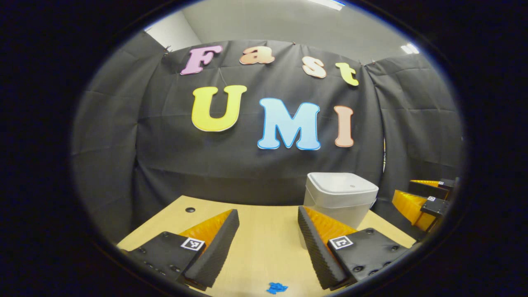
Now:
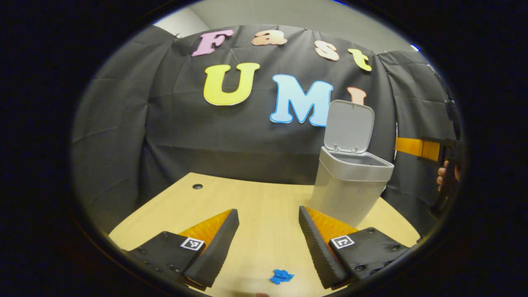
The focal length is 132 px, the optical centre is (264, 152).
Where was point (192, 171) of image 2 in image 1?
[184, 194]
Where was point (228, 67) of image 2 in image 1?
[216, 89]
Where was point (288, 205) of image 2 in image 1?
[279, 225]
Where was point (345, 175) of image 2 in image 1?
[330, 204]
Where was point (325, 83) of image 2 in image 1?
[312, 104]
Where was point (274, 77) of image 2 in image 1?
[261, 101]
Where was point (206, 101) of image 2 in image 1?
[194, 126]
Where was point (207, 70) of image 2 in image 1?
[195, 92]
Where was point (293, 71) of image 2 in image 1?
[280, 93]
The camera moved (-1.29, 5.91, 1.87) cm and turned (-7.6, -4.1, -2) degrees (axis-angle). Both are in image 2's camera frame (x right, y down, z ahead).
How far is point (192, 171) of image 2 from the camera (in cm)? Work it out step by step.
In image 1: (184, 194)
Lens distortion: too large to triangulate
Depth by eye ≈ 77.2 cm
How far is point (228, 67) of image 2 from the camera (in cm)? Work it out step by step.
In image 1: (216, 89)
Lens distortion: too large to triangulate
Depth by eye ≈ 62.5 cm
